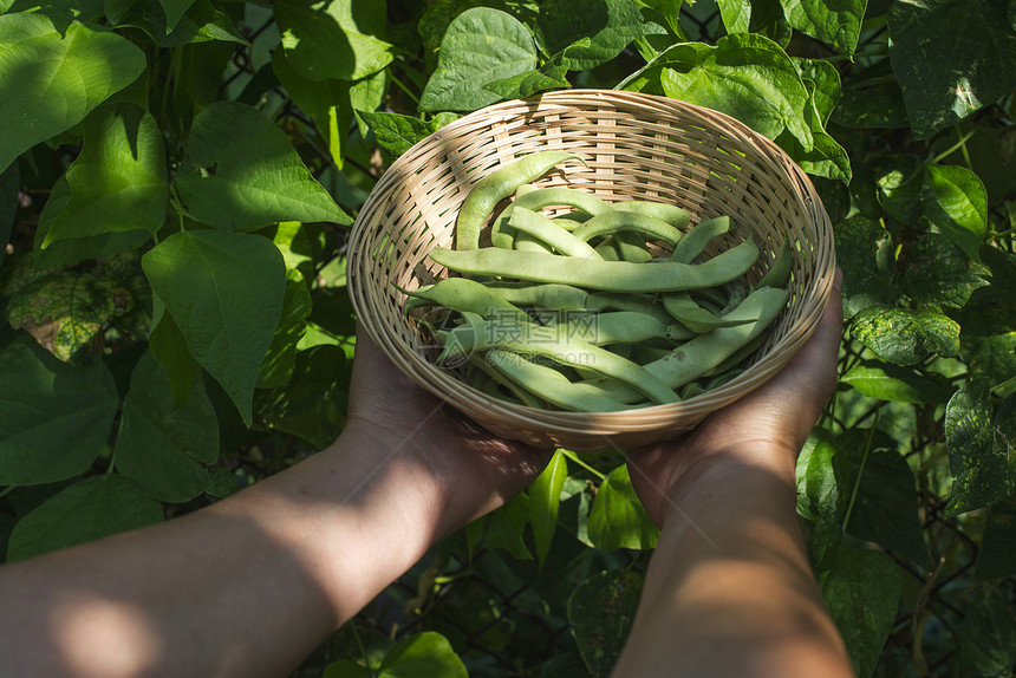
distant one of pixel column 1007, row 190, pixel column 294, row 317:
Pixel column 1007, row 190.
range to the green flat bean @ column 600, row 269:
52.8 cm.
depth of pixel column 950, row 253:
52.4 cm.
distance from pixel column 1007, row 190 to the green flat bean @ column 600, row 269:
25.8 cm.
